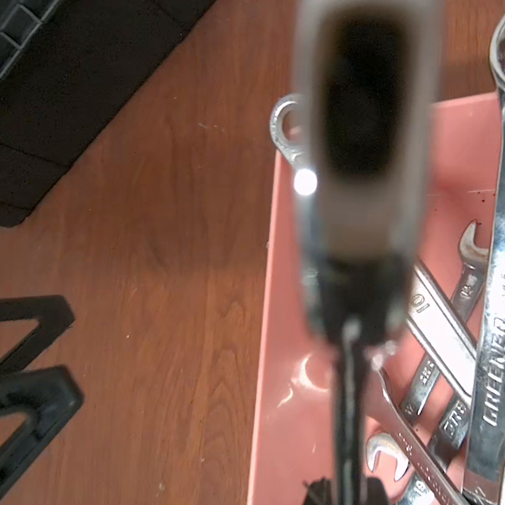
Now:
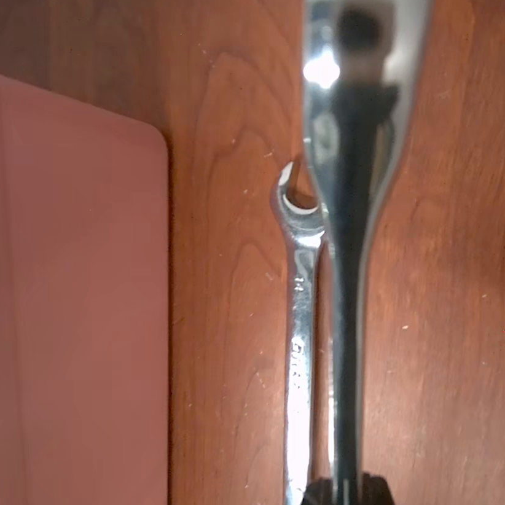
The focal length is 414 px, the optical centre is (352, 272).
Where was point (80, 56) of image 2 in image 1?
hidden
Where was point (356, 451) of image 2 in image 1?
moved
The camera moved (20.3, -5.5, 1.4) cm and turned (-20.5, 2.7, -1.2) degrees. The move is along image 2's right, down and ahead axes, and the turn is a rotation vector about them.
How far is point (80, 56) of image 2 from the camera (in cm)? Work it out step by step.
Same point in image 1: hidden, so can't triangulate
Depth ≈ 20.3 cm
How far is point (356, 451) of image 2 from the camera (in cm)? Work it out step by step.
Same point in image 1: it moved, so can't triangulate
Depth ≈ 8.2 cm
